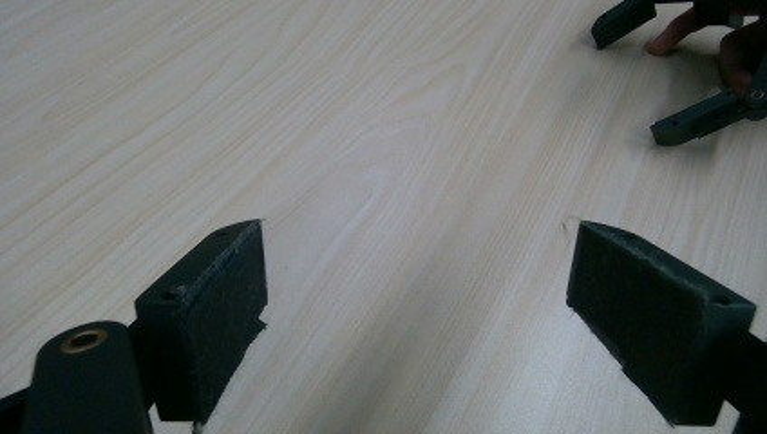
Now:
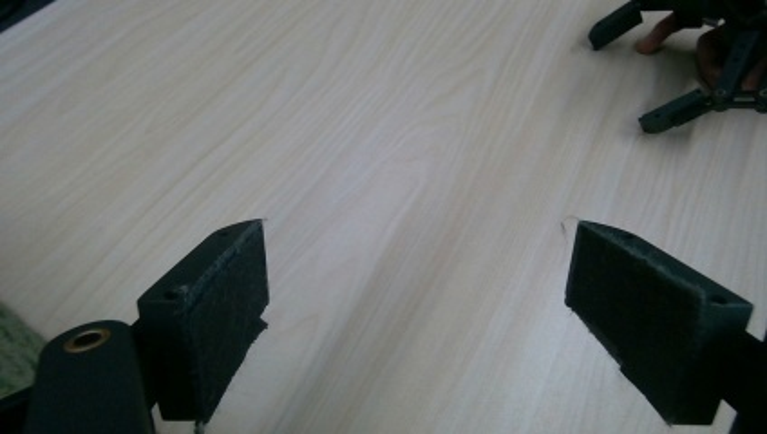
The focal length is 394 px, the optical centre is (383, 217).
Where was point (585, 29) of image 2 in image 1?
[587, 25]
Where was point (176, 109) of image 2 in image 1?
[86, 94]
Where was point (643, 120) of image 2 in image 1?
[656, 128]
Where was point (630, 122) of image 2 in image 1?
[640, 131]
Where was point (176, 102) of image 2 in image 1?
[88, 86]
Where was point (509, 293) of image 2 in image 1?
[478, 344]
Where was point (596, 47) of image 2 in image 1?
[599, 46]
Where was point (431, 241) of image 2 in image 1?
[381, 269]
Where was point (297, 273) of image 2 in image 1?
hidden
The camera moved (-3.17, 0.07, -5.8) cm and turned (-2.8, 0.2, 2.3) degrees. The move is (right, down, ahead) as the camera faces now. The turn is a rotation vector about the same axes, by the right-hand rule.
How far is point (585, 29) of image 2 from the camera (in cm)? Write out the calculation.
Same point in image 1: (587, 25)
Lens distortion: small
Corrected for the turn = (587, 25) rotated by (2.8, -0.2, -2.3) degrees = (582, -7)
Shift in y = -7 − 29 = -36 px
Pixels from centre = -7 − 217 = -224 px
Depth = (focal length × move down − pixels from centre × move ahead) / shift = (394 × 0.07 − (-224) × (-5.8)) / (-36) = (27.58 − 1299.2) / (-36) = -1271.62 / (-36) = 35.3 cm
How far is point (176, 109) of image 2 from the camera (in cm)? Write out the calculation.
Same point in image 1: (86, 94)
Lens distortion: small
Corrected for the turn = (86, 94) rotated by (2.8, -0.2, -2.3) degrees = (74, 85)
Shift in x = 74 − 176 = -102 px
Pixels from centre = 74 − 383 = -309 px
Depth = (focal length × move right − pixels from centre × move ahead) / shift = (394 × (-3.17) − (-309) × (-5.8)) / (-102) = (-1248.98 − 1792.2) / (-102) = -3041.18 / (-102) = 29.8 cm
